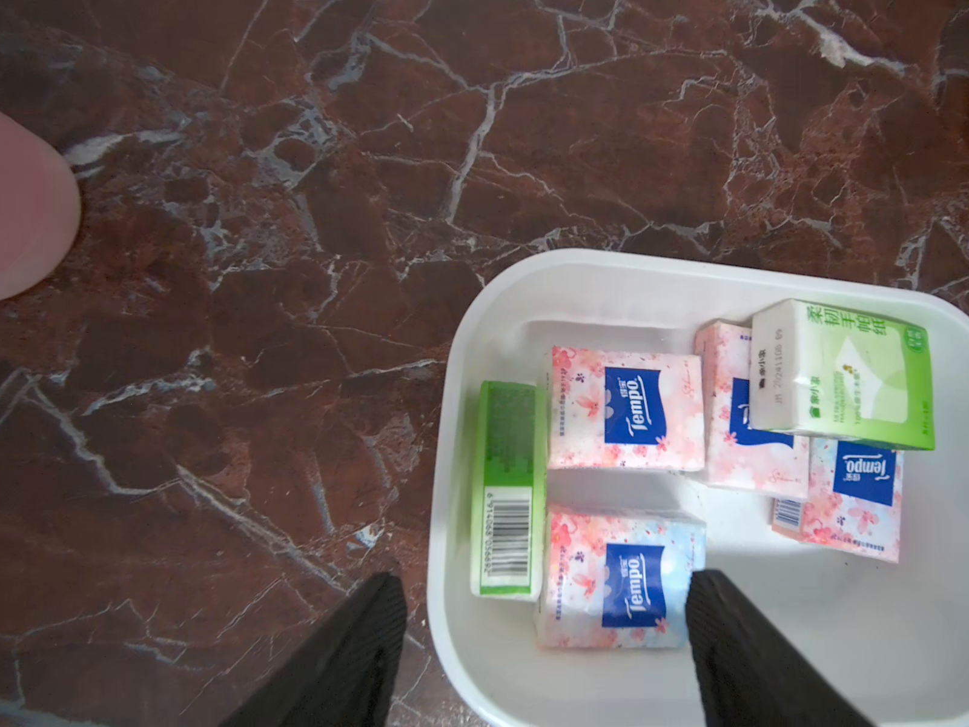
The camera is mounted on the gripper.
Question: If this photo were rotated 180 degrees, would the white storage box at (916, 632) end up right of centre?
Answer: no

Question: Would pulling the white storage box at (916, 632) to the right bring it closer to the centre of the photo?
Answer: no

